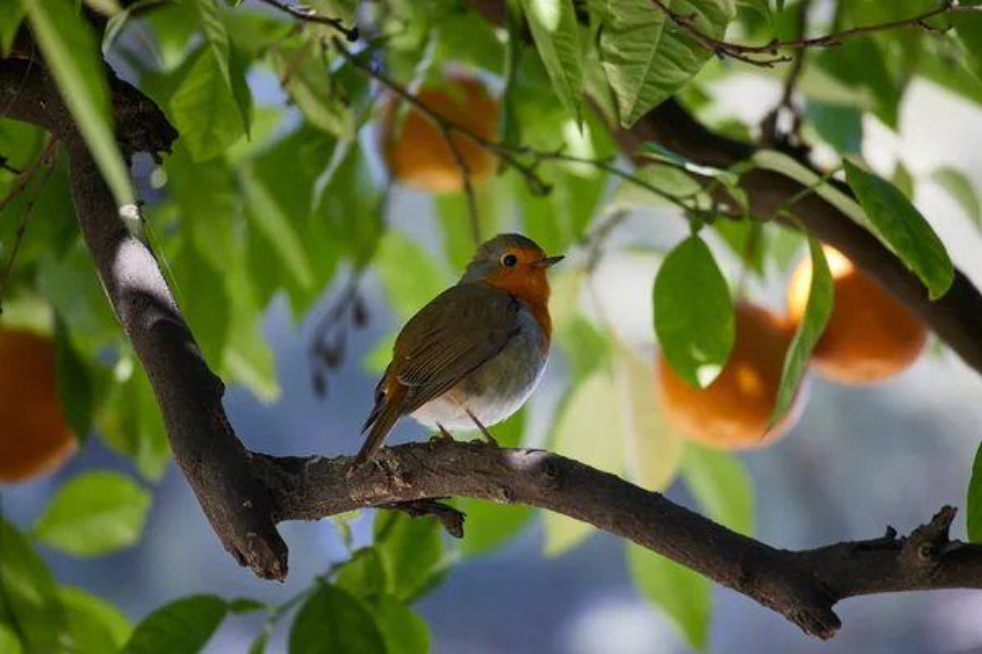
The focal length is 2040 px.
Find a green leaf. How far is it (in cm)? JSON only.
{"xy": [806, 332], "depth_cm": 84.4}
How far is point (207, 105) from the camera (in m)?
0.838
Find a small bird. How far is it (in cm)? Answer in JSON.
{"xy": [470, 347], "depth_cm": 89.1}
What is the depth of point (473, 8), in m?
1.053
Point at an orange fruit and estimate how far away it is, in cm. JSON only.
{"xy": [735, 386], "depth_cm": 98.5}
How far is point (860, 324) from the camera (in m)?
1.013
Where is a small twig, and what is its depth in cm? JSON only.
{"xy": [503, 149], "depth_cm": 96.6}
